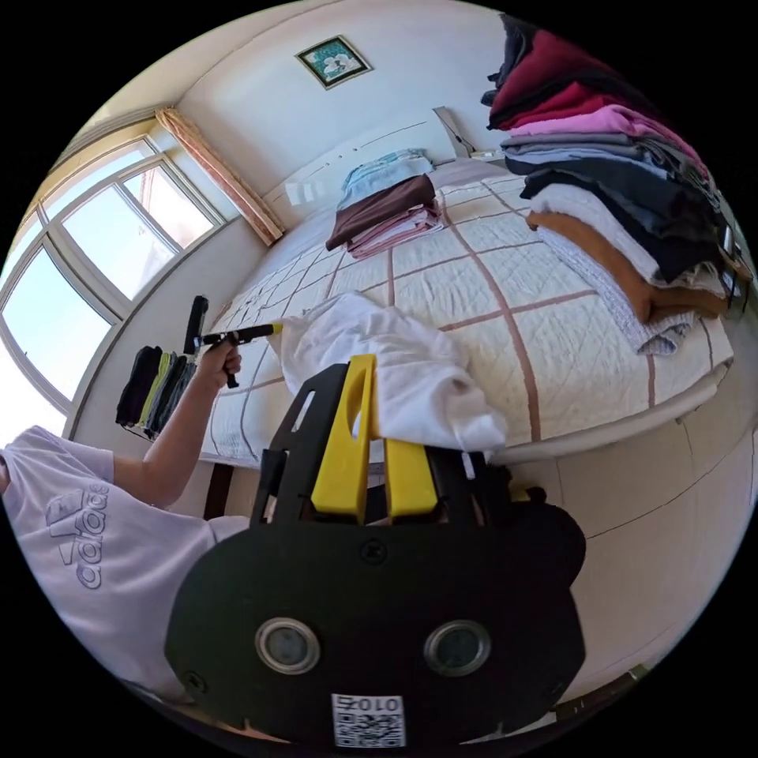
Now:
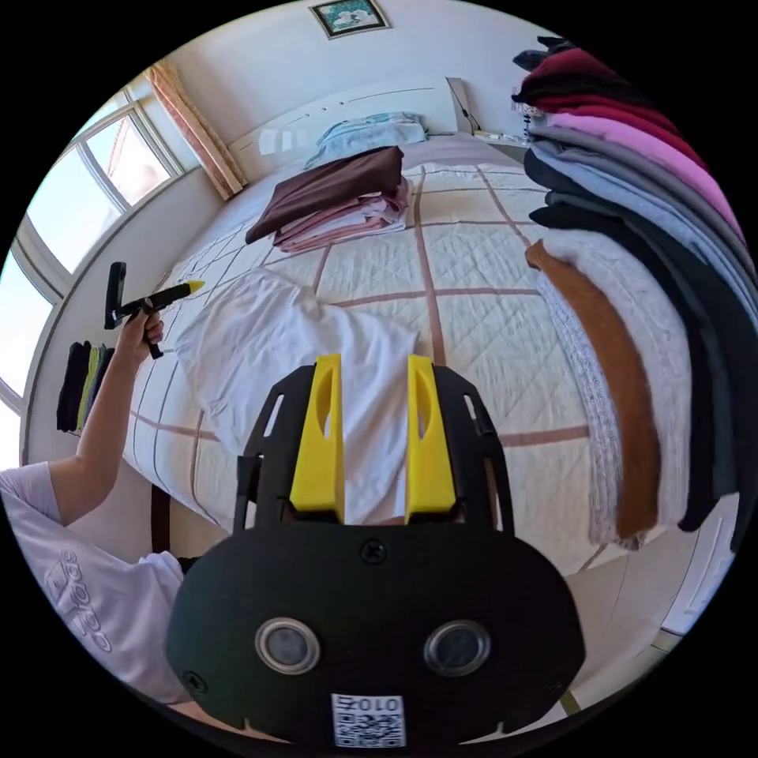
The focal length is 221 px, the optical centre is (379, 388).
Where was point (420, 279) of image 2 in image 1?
[463, 250]
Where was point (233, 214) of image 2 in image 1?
[281, 253]
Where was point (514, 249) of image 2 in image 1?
[519, 223]
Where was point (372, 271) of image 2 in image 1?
[429, 253]
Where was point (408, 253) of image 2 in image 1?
[451, 240]
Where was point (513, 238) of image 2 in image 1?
[517, 218]
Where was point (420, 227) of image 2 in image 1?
[453, 225]
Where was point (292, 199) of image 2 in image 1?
[358, 217]
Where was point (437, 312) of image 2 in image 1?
[480, 261]
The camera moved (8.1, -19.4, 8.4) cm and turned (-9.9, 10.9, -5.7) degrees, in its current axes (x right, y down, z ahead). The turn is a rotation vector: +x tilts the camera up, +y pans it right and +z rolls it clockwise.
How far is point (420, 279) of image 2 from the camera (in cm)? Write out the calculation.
In image 1: (463, 250)
Lens distortion: too large to triangulate
Depth ≈ 29.6 cm
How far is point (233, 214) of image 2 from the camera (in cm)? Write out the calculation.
In image 1: (281, 253)
Lens distortion: too large to triangulate
Depth ≈ 92.0 cm
